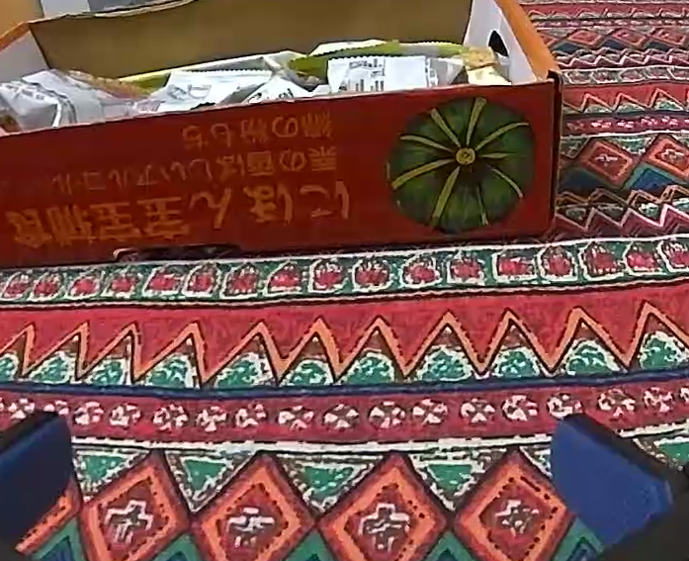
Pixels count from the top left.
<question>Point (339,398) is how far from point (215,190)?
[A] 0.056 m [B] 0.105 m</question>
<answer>[B] 0.105 m</answer>
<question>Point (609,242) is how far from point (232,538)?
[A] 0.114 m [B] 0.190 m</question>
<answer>[B] 0.190 m</answer>
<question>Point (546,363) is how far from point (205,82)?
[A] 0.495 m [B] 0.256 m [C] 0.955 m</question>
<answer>[B] 0.256 m</answer>
